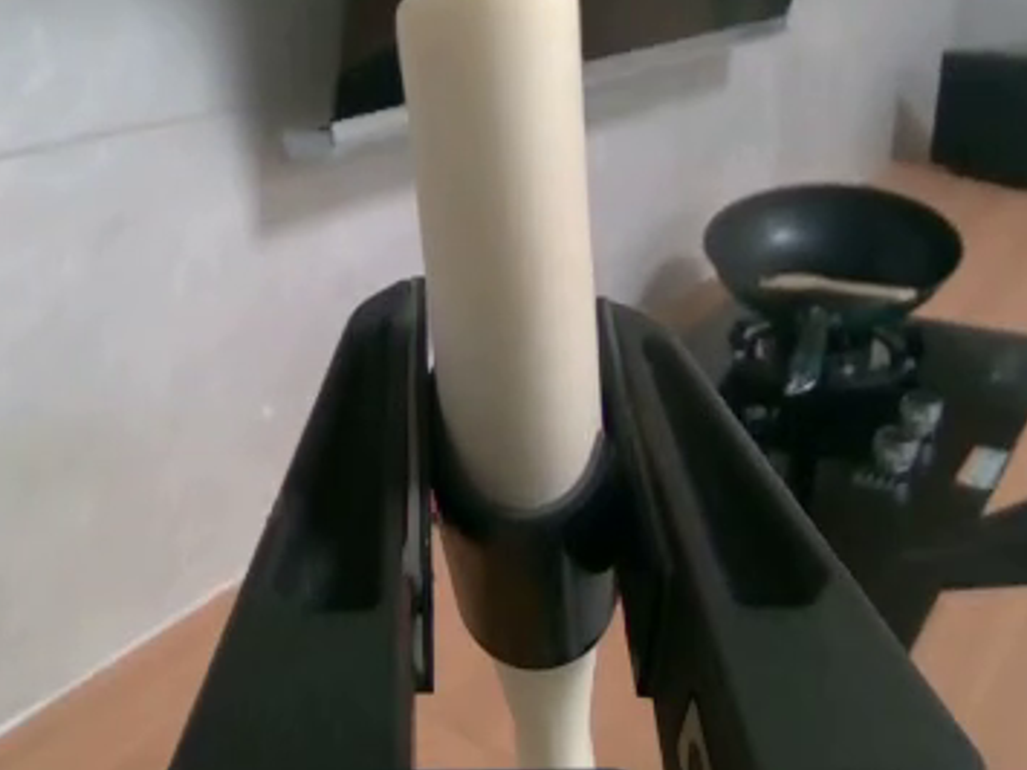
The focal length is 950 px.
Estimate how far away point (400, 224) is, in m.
0.907
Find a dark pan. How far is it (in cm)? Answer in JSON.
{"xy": [854, 233], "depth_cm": 115.9}
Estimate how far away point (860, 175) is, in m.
1.713
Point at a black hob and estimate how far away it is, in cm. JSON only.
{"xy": [886, 444], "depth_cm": 88.2}
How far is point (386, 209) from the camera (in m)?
0.888
